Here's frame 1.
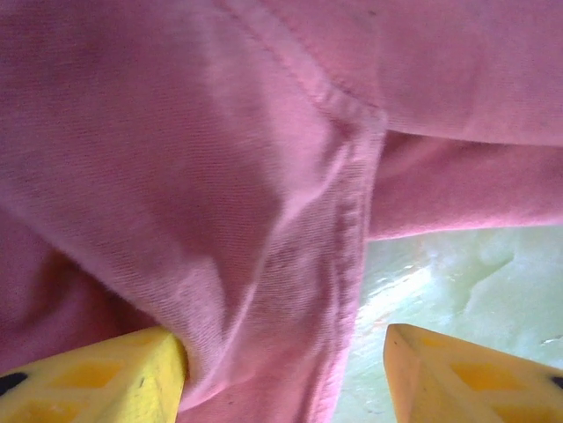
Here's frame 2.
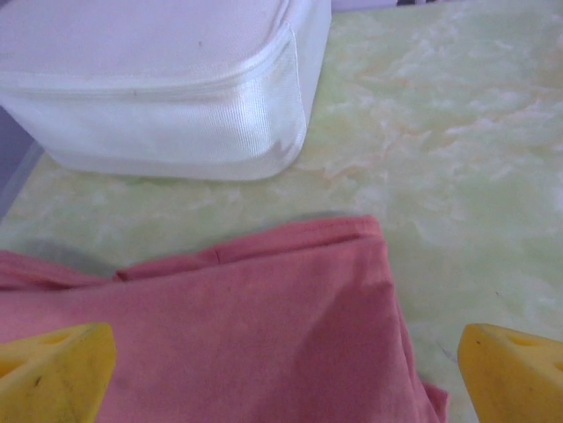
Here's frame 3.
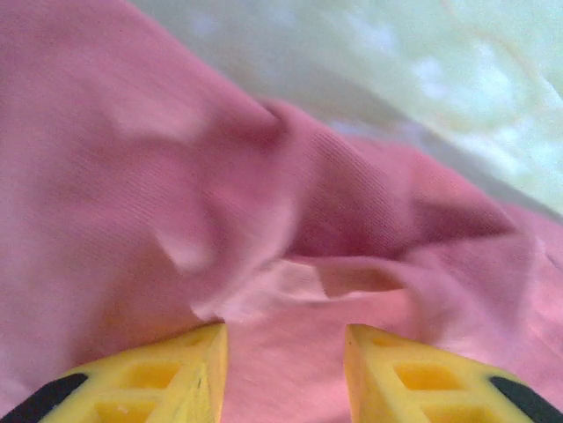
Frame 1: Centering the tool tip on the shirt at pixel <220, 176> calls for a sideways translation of 1.5 centimeters left.
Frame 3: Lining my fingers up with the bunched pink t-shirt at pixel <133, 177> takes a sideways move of 3.5 centimeters left.
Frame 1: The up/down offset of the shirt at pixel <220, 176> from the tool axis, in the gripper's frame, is 4.0 centimeters up.
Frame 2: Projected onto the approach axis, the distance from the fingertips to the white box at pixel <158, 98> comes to 12.8 centimeters.
